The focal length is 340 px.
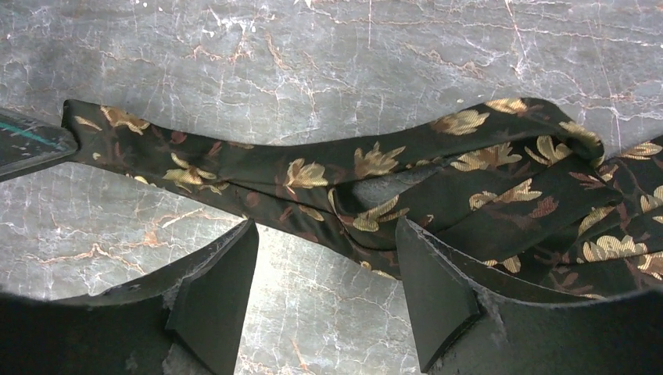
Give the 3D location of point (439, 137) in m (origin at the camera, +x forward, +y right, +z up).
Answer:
(0.173, 0.056, 0.026)

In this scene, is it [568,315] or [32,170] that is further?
[32,170]

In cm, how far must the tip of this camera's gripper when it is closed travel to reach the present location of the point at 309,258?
7.6

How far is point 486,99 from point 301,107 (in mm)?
117

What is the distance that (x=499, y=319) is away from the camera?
0.061 meters

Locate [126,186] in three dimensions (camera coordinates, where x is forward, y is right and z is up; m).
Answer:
(0.244, -0.148, 0.002)

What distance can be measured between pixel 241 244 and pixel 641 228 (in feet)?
0.682

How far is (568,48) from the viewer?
20.0 centimetres

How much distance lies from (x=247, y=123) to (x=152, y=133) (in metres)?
0.060

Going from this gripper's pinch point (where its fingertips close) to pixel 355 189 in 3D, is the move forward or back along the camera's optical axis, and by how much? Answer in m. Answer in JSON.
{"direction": "forward", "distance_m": 0.065}

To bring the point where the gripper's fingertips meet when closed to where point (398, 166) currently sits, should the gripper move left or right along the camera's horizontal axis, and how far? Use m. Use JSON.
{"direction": "right", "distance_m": 0.039}

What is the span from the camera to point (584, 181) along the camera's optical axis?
0.524 ft

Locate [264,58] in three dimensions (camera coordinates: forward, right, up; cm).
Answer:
(23.2, -4.5, 9.0)

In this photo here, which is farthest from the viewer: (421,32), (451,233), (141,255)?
(141,255)

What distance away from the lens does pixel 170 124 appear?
0.789 feet

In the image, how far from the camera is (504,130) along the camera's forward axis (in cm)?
15.8

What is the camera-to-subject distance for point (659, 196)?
17.8 centimetres

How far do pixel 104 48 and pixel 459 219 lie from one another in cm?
27.8

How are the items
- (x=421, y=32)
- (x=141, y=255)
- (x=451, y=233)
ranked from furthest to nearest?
(x=141, y=255) → (x=421, y=32) → (x=451, y=233)

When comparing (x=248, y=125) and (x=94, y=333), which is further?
(x=248, y=125)

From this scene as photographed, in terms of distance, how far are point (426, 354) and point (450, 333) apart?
1.05 inches

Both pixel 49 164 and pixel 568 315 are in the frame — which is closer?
pixel 568 315

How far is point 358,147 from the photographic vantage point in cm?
20.5

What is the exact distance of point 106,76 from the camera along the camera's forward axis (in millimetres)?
252

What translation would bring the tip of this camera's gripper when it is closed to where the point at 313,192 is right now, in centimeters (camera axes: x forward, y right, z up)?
(5.6, -0.8, 1.4)

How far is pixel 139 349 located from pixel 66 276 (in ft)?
0.825

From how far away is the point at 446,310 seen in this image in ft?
0.288
